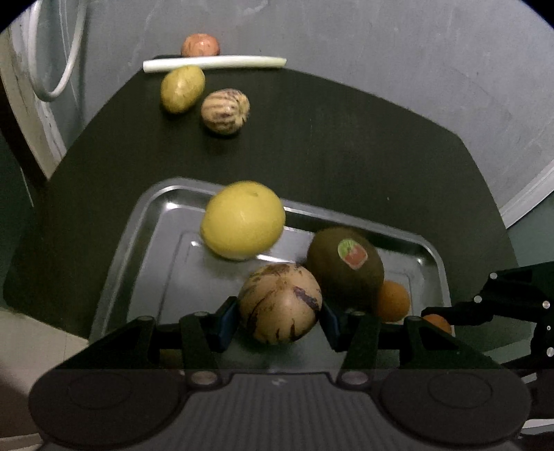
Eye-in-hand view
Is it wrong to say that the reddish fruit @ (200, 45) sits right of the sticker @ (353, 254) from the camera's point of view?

Yes

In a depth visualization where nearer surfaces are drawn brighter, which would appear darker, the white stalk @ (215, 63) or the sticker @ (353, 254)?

The white stalk

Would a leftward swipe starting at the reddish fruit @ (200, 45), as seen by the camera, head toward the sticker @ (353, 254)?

No

